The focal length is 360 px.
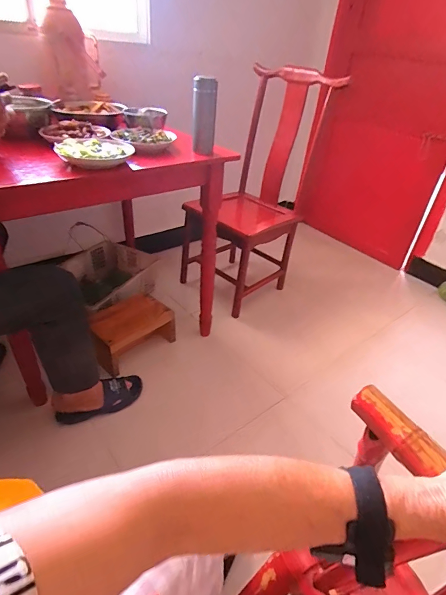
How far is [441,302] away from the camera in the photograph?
192.2cm

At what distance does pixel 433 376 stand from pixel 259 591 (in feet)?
4.14

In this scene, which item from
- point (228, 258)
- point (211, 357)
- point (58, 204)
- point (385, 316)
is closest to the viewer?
point (58, 204)

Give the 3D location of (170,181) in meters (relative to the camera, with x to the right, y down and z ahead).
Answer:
(-0.149, -0.328, 1.026)

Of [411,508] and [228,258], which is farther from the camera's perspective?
[228,258]

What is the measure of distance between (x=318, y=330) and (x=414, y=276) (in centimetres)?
84.2

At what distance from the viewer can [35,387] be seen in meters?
1.24

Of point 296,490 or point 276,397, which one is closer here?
point 296,490

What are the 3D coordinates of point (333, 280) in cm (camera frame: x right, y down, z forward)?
(59.9, -9.2, 196.8)

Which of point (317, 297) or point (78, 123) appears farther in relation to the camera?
point (317, 297)

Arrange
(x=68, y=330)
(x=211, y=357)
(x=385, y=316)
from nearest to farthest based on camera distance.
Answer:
1. (x=68, y=330)
2. (x=211, y=357)
3. (x=385, y=316)

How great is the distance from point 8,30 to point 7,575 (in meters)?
1.29

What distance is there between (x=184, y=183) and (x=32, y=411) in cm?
91.2

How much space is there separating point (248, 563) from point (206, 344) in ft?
2.67

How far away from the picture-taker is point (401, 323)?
69.67 inches

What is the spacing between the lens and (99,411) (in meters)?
1.19

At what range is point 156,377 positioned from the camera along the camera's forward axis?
4.763 feet

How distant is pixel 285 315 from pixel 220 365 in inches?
19.61

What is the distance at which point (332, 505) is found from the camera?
27.5 cm

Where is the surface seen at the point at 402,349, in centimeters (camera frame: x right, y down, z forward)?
(83.0, 23.8, 167.4)

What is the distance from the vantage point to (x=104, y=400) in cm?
118.6

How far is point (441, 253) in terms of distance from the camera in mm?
2039

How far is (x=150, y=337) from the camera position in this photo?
148.9cm
